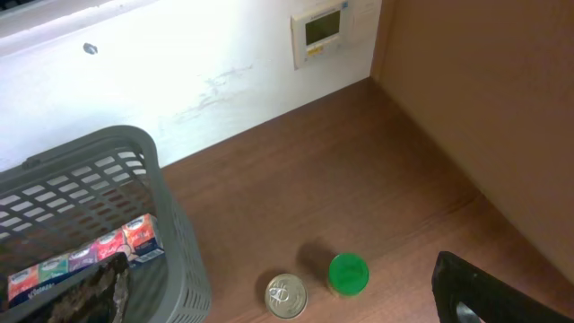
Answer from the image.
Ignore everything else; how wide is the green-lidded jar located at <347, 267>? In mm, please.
65 millimeters
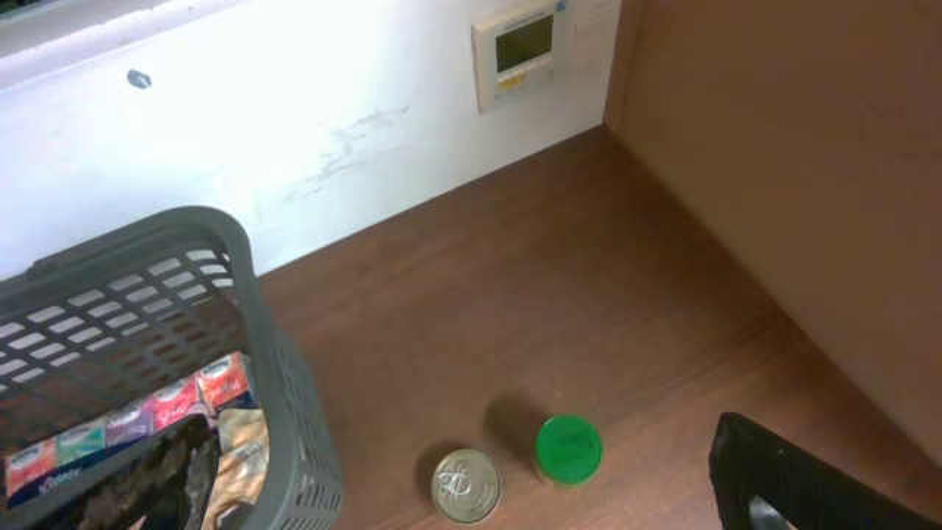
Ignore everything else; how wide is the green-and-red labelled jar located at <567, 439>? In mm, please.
65 millimeters
